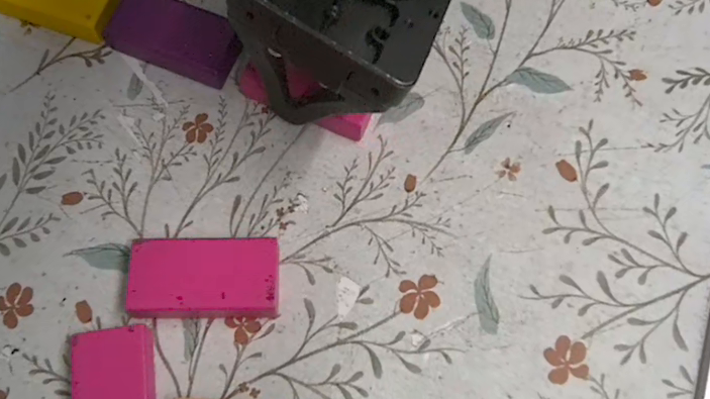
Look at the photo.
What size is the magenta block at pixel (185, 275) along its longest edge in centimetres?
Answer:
6.0 cm
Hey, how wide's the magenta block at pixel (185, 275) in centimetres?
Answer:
2.9 cm
